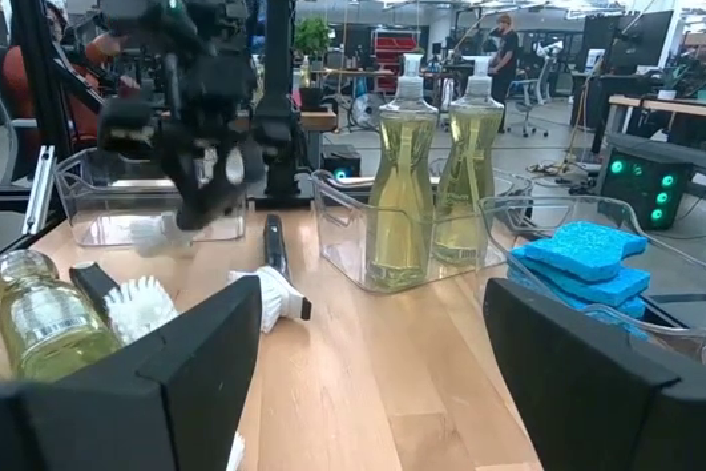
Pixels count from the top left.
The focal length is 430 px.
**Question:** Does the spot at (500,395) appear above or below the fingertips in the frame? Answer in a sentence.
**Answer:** In the frame, the spot at (500,395) is below the fingertips.

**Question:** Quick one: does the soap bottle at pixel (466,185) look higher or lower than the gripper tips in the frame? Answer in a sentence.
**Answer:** In the frame, the soap bottle at pixel (466,185) appears higher than the gripper tips.

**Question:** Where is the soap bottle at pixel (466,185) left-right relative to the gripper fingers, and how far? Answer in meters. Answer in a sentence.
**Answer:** In the left-right direction, the soap bottle at pixel (466,185) is displaced from the claw by 0.151 m to the right.

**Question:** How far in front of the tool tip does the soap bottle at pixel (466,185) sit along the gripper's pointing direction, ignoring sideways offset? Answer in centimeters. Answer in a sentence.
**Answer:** The approach-axis offset between the TCP and the soap bottle at pixel (466,185) is 41.5 cm.

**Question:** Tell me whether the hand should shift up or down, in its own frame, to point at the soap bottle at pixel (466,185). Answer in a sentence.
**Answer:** To aim directly at the soap bottle at pixel (466,185), the end effector must shift, in its own frame, down.

